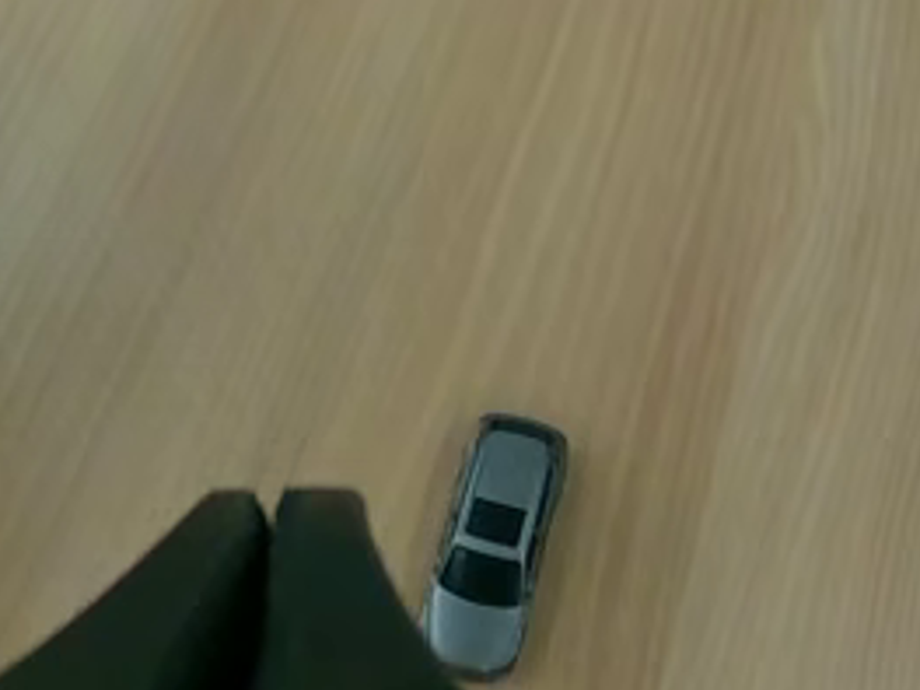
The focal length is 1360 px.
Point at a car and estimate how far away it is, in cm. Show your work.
Pixel: (512, 474)
Edges: (445, 534), (540, 558)
Apparent span = √((540 − 445)² + (558 − 534)²) = 98 px
True span ≈ 2.5 cm
Distance = focal length × true span ÷ apparent span = 1360 × 2.5 ÷ 98 = 34.7 cm
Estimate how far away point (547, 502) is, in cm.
34.9
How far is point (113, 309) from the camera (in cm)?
38.7
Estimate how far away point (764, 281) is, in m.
0.40
